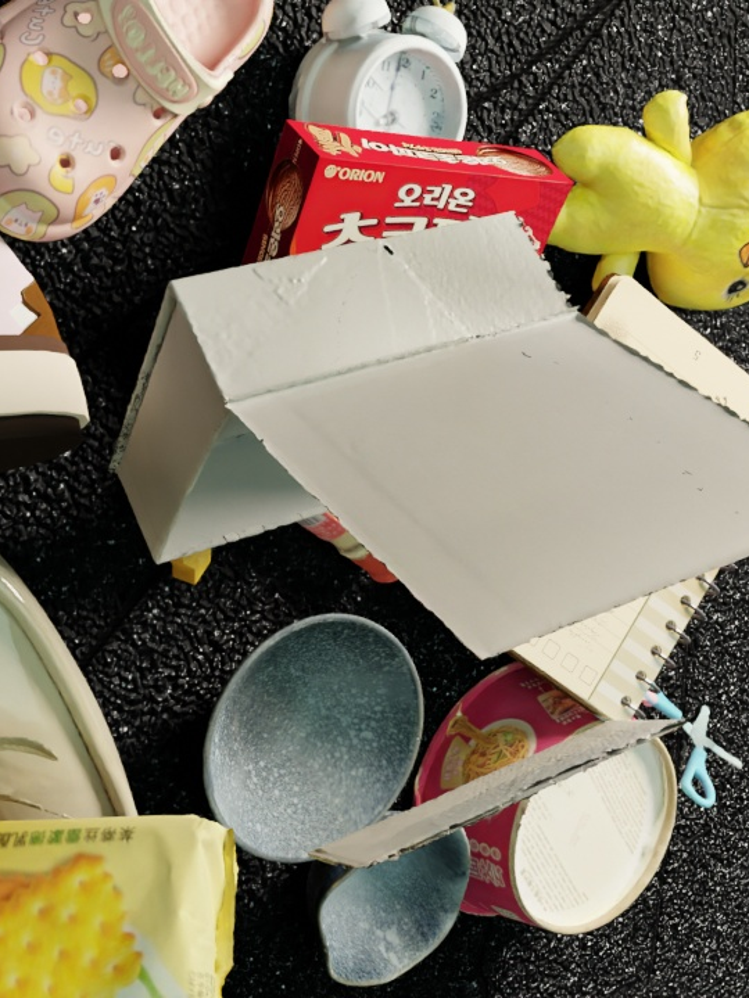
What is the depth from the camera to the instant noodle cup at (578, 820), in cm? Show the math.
Edge pixels: (427, 746), (656, 872)
Physical size parallel to the image plane ≈ 16.5 cm
Size in the image = √((656 − 427)² + (872 − 746)²) = 261 px
Focal length ≈ 1270 px
Distance from the camera = focal length × physical size ÷ size in the image = 1270 × 16.5 ÷ 261 = 80.3 cm
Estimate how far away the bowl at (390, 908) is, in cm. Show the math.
Edge pixels: (311, 906), (469, 866)
Physical size parallel to the image plane ≈ 9.5 cm
Size in the image = √((469 − 311)² + (906 − 866)²) = 163 px
Distance from the camera = focal length × physical size ÷ size in the image = 1270 × 9.5 ÷ 163 = 74.0 cm
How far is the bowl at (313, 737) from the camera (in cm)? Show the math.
Edge pixels: (310, 617), (310, 860)
Physical size parallel to the image plane ≈ 13.3 cm
Size in the image = 860 − 617 = 243 px
Distance from the camera = focal length × physical size ÷ size in the image = 1270 × 13.3 ÷ 243 = 69.5 cm
